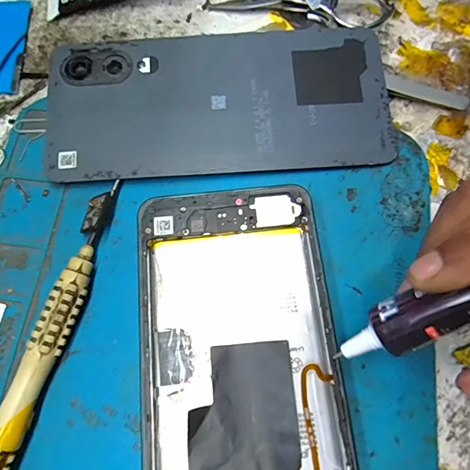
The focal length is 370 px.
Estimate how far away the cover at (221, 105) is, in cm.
17.8
